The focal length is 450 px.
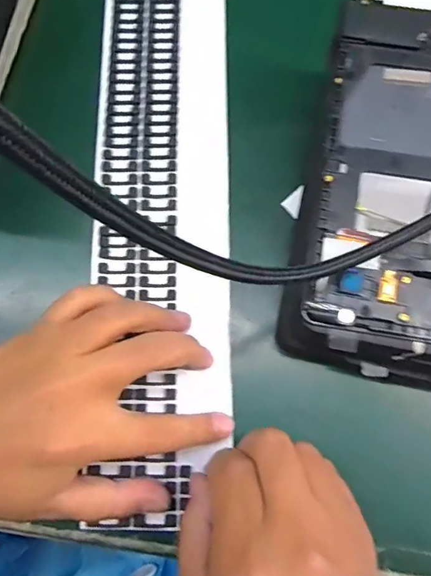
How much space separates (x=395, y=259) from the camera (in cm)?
17.4

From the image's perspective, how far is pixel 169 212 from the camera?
23.8 centimetres

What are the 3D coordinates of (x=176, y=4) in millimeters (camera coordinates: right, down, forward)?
(-23, -169, 269)

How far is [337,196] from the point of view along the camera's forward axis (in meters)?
0.183

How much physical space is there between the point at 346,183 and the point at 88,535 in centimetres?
19.2

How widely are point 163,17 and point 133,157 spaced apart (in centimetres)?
9.6

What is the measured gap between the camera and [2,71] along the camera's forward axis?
252 millimetres

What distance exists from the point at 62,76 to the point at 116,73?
0.262 feet

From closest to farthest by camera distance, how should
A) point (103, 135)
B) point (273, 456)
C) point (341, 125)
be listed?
point (273, 456) < point (341, 125) < point (103, 135)

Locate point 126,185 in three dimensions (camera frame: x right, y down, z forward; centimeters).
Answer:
(-4.7, -5.5, 24.0)

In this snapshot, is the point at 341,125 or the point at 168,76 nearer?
the point at 341,125

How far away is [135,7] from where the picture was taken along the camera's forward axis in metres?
0.269

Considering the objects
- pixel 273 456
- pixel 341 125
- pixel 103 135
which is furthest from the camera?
pixel 103 135

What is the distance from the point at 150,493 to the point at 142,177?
6.12 inches

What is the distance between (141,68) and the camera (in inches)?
10.17

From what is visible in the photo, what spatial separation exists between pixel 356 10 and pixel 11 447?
0.235m

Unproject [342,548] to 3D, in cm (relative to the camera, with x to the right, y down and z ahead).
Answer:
(4.3, 8.8, 15.2)

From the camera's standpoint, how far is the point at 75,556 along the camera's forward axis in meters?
0.333

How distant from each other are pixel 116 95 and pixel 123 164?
44 millimetres

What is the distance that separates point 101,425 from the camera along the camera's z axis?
184mm

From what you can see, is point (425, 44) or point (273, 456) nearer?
point (273, 456)

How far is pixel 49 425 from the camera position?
0.574 feet

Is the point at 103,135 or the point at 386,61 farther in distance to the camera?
the point at 103,135
